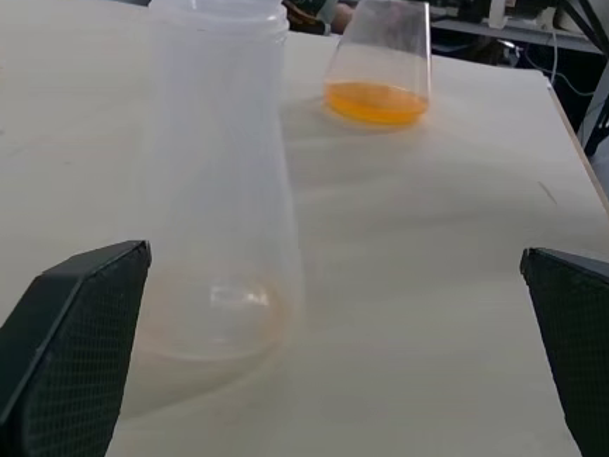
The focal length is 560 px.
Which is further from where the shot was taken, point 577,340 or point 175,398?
point 175,398

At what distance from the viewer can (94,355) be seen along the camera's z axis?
7.4 centimetres

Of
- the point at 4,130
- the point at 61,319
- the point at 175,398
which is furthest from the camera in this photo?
the point at 4,130

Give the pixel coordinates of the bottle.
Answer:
(217, 191)

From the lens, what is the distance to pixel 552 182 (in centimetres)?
40.7

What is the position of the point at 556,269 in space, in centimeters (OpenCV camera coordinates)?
(4.1, 0.7, 9.0)

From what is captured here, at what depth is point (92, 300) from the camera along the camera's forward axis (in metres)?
0.07

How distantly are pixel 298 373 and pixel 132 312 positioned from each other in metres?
0.13

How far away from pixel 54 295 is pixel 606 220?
14.81 inches

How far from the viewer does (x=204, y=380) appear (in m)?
0.20

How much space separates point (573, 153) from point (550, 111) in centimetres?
7.4

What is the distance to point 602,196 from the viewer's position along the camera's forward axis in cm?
39.8

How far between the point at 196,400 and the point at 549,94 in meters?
0.46

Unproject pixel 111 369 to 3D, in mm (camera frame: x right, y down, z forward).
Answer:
(-28, 21, 81)

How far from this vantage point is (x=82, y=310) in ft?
0.23

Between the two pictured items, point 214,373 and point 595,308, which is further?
point 214,373

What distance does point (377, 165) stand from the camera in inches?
15.49

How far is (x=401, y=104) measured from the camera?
17.79 inches
